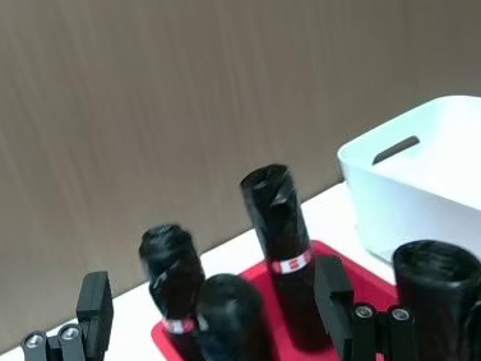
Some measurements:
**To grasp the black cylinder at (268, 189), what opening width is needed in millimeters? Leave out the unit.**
36

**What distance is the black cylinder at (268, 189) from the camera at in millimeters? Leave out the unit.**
395

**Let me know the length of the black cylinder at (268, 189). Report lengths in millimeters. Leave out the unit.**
161

